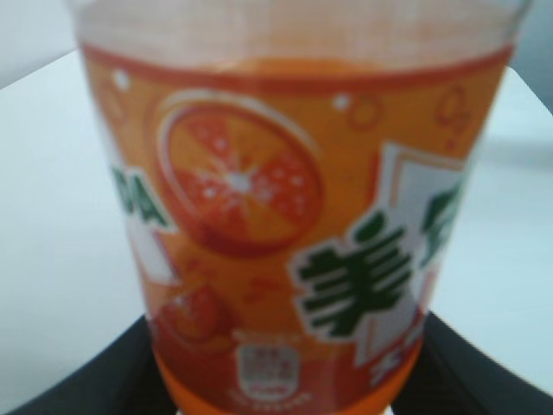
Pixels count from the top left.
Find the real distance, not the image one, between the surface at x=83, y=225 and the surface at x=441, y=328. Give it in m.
Approximately 0.229 m.

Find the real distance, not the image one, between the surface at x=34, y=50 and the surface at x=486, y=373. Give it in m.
Approximately 0.495 m.

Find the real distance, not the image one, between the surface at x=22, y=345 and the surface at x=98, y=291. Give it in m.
Approximately 0.040 m.

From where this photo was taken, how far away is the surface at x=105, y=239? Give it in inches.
Approximately 10.0 in.

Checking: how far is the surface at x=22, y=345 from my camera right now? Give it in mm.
Approximately 194 mm.

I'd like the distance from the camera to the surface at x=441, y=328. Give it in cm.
Approximately 9.3 cm.

